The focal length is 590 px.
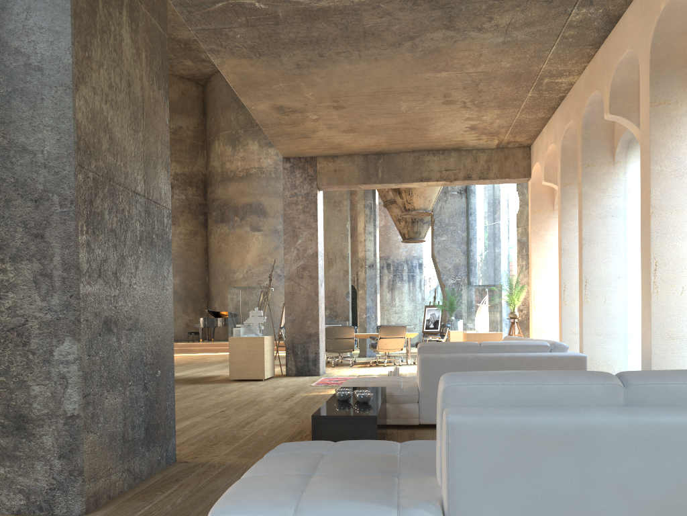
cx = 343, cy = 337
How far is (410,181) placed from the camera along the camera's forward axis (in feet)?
33.3

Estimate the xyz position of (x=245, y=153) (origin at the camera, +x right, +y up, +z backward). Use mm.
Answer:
(-3993, 7529, -24117)

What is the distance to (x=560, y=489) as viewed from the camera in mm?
1594

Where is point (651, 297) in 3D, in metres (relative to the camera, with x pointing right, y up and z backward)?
(2.70, 0.35, -5.18)

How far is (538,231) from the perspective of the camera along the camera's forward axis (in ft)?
32.9

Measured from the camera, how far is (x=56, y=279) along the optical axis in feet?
9.00

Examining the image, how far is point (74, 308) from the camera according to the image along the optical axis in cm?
274

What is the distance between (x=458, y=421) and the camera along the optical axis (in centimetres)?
163

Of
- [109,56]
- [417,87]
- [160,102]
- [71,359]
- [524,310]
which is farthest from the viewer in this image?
[524,310]

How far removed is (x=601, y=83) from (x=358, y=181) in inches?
182

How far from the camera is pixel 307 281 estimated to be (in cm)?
1039

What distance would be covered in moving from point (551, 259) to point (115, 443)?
8600mm

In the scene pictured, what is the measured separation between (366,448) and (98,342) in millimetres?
1462

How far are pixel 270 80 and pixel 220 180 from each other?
18405 mm

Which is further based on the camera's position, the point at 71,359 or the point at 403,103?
the point at 403,103

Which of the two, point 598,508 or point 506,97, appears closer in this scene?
point 598,508

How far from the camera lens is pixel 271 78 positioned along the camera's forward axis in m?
7.07

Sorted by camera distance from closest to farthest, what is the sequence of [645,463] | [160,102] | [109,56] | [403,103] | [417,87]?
[645,463]
[109,56]
[160,102]
[417,87]
[403,103]

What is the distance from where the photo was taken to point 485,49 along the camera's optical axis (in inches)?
252

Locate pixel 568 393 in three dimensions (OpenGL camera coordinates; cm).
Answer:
(65, -16, -170)

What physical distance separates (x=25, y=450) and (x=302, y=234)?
7994 millimetres

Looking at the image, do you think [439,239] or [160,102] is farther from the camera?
[439,239]

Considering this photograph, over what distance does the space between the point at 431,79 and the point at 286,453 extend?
20.2 ft
